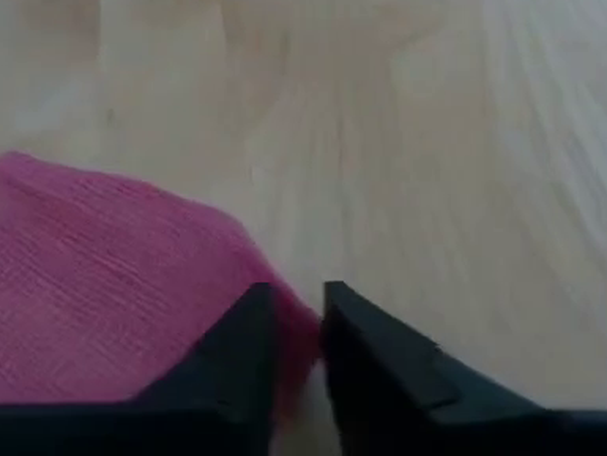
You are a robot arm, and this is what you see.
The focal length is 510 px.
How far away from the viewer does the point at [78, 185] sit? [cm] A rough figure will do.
I'd say 13cm.
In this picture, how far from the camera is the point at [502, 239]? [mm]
Its depth is about 117mm.
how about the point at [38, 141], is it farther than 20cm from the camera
No
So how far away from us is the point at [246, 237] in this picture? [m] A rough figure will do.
Estimated at 0.12m.
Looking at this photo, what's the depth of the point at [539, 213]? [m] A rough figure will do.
0.12m or so.
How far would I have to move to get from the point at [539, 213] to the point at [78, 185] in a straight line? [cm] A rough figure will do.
Just about 11cm.
